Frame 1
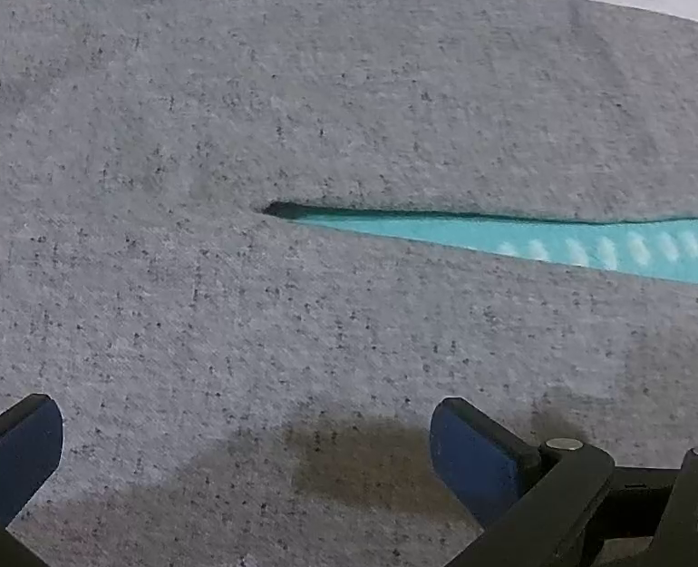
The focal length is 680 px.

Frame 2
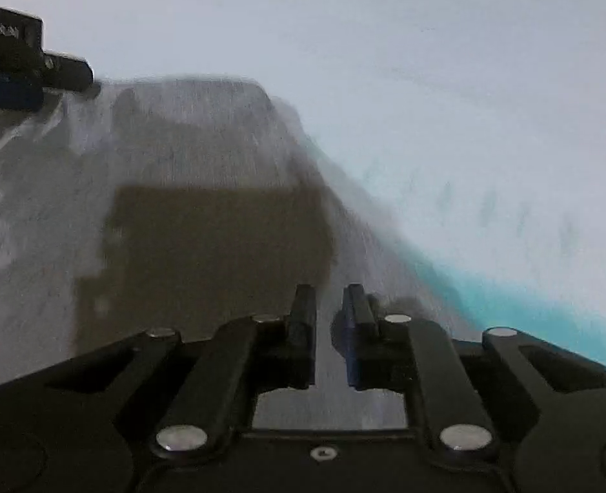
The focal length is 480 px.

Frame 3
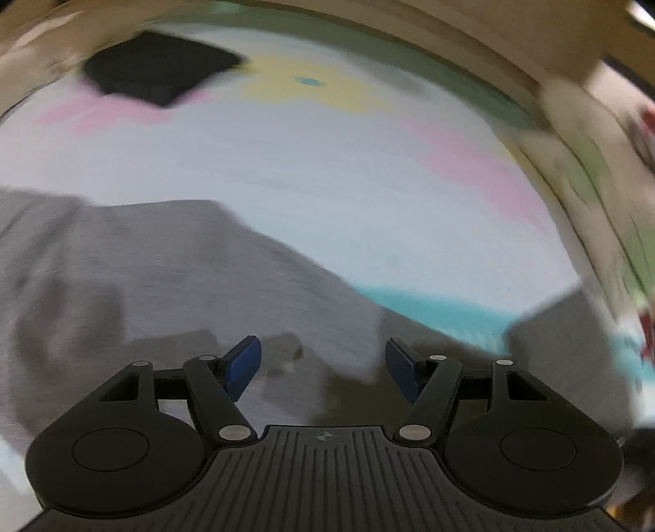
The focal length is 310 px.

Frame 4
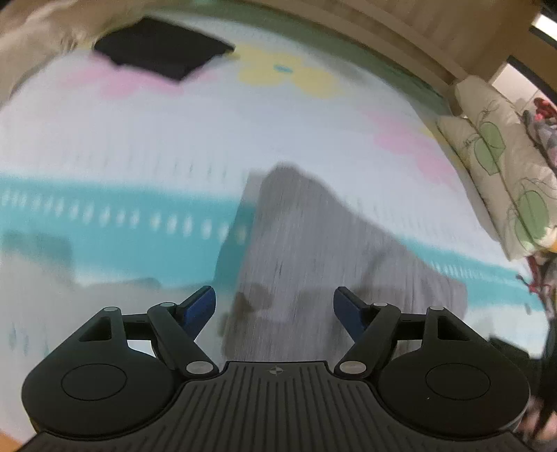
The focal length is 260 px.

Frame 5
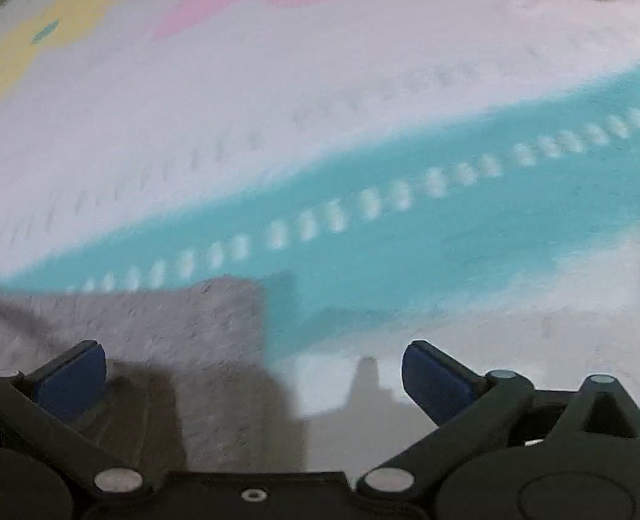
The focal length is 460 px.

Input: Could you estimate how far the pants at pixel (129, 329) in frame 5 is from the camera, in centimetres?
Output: 21.1
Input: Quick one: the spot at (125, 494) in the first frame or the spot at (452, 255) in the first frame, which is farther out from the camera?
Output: spot at (452, 255) in the first frame
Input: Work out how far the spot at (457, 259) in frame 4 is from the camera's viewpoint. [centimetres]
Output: 36.8
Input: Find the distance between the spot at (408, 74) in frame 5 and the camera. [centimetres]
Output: 26.0
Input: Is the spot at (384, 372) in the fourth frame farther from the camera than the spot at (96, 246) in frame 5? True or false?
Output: false
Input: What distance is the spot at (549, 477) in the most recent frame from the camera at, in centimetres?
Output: 5.6
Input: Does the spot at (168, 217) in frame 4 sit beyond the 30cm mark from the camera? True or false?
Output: false
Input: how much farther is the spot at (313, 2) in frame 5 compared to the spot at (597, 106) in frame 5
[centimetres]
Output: 11.2
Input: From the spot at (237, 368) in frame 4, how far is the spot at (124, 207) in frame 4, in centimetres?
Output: 20.8
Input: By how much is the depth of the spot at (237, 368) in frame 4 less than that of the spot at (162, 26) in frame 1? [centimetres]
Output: 26.9
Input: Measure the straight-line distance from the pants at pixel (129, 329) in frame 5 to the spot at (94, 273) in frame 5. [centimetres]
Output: 6.2
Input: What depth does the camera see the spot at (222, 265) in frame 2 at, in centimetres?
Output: 16.9
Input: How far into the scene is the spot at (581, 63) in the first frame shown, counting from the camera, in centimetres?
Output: 34.1
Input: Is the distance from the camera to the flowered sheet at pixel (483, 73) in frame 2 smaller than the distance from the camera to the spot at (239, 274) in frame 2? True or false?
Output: false
